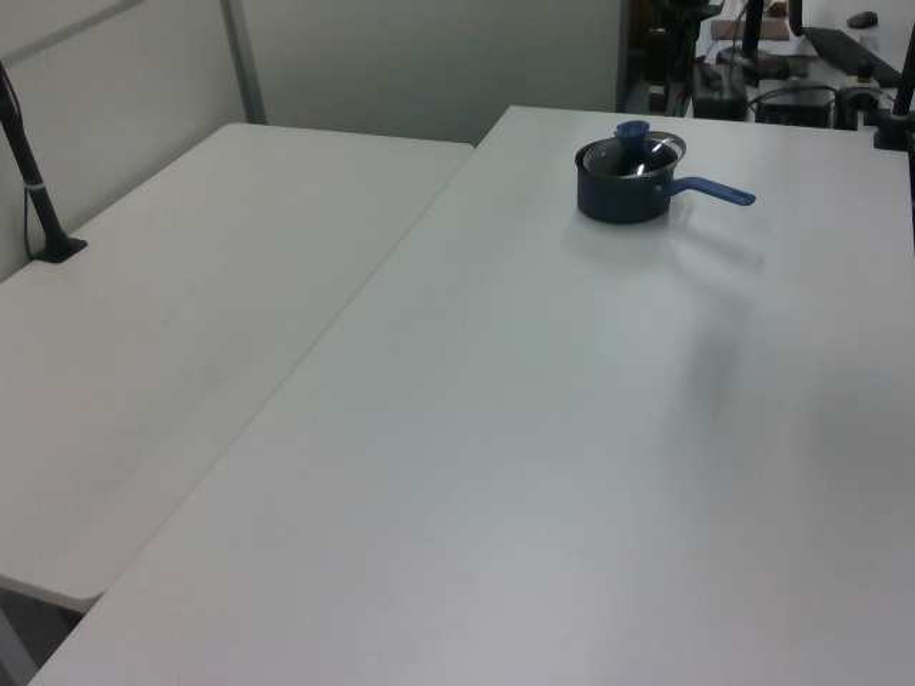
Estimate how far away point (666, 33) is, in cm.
97.5
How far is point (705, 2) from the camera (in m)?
0.98
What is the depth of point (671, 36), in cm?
97.2
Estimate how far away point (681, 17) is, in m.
0.99
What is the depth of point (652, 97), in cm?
103.7
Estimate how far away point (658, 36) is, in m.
0.98
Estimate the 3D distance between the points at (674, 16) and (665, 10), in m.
0.01
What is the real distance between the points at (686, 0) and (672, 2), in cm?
1.6
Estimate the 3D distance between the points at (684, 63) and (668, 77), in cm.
11.6
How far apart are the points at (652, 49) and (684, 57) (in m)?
0.12
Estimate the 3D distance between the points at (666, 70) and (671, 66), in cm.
2.6
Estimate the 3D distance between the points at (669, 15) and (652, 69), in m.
0.06
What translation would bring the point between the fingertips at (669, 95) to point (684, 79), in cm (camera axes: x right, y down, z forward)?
2.4, -2.7, 2.5
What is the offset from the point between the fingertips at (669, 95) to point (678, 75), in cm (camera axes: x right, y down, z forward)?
1.7, -3.3, 2.5
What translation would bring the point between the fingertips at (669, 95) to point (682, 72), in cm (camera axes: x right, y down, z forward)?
2.1, -3.5, 2.0
